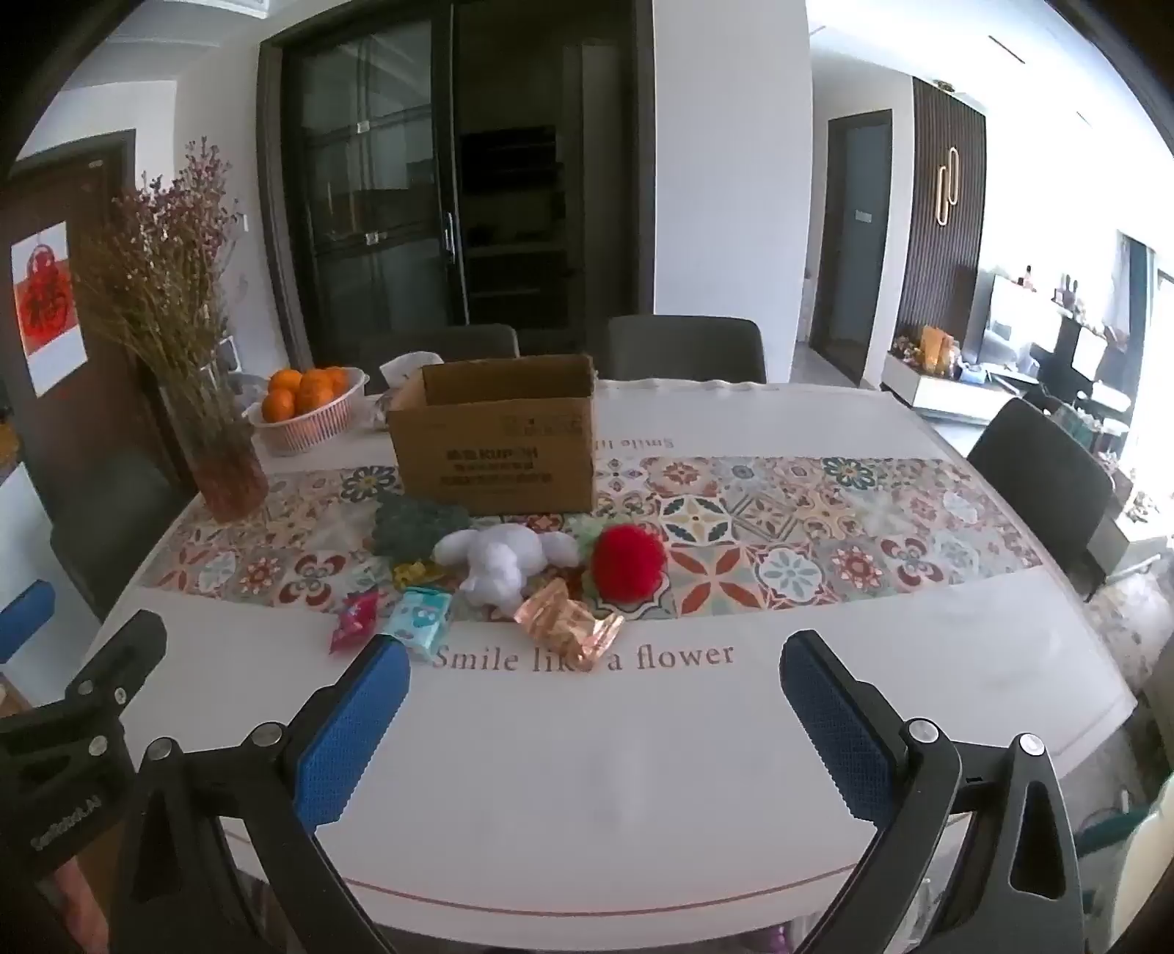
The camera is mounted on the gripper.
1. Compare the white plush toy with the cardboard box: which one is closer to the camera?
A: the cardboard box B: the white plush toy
B
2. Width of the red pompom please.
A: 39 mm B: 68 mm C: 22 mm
B
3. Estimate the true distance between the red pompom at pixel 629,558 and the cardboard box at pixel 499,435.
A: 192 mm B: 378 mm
A
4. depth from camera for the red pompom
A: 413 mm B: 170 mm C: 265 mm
A
